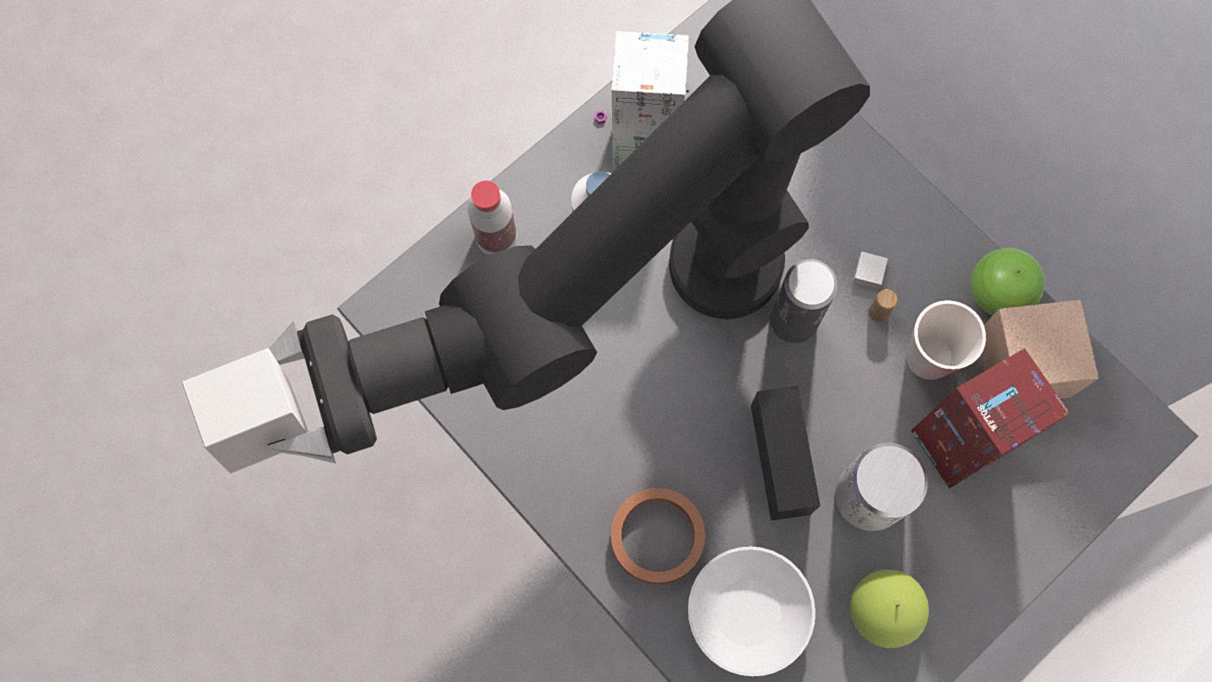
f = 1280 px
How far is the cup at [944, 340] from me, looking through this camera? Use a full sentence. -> The z-distance from the camera to the cup at [944, 340] is 1.39m.
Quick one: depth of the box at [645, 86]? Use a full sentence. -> The box at [645, 86] appears at a camera distance of 1.27m.
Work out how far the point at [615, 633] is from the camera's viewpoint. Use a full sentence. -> The distance between the lens and the point at [615, 633] is 2.07m.
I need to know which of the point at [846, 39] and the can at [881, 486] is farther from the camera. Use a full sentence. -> Measured from the camera, the farther of the point at [846, 39] and the can at [881, 486] is the point at [846, 39].
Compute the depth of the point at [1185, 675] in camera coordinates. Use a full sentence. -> The distance from the camera to the point at [1185, 675] comes out to 0.98m.
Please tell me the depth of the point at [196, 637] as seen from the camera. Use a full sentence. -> The distance between the lens and the point at [196, 637] is 2.08m.
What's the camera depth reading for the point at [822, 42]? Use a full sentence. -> The camera sees the point at [822, 42] at a depth of 0.95m.
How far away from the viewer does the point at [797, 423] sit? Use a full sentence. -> The camera depth at the point at [797, 423] is 1.31m.
